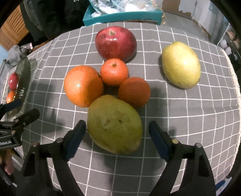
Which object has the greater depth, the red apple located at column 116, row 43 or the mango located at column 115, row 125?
The red apple.
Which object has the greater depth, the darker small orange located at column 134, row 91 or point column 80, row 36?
Point column 80, row 36.
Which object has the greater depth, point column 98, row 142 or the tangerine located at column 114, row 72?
The tangerine located at column 114, row 72.
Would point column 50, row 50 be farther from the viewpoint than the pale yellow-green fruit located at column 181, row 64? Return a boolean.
True
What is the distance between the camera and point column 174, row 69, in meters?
0.112 meters.
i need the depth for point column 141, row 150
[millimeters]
122 millimeters.
